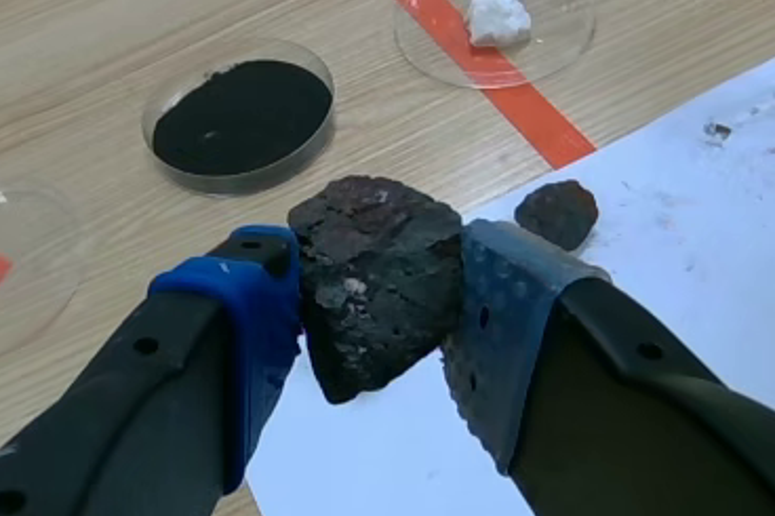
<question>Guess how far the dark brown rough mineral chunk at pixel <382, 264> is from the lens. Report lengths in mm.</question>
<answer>The camera is 123mm from the dark brown rough mineral chunk at pixel <382, 264>.</answer>
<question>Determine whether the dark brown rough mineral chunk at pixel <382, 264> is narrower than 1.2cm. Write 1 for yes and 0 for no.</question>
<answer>0</answer>
